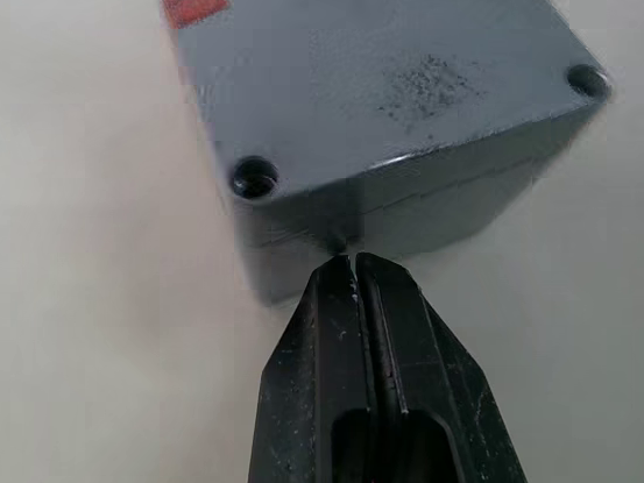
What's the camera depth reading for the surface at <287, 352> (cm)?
6.8 cm
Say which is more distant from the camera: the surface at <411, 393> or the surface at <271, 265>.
The surface at <271, 265>
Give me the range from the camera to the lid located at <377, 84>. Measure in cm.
7.8 cm
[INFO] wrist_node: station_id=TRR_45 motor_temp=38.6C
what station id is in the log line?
TRR_45
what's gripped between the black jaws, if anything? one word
Nothing
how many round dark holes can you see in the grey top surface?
Two
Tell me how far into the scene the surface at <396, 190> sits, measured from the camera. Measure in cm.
7.8 cm
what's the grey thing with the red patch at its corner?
A grey box
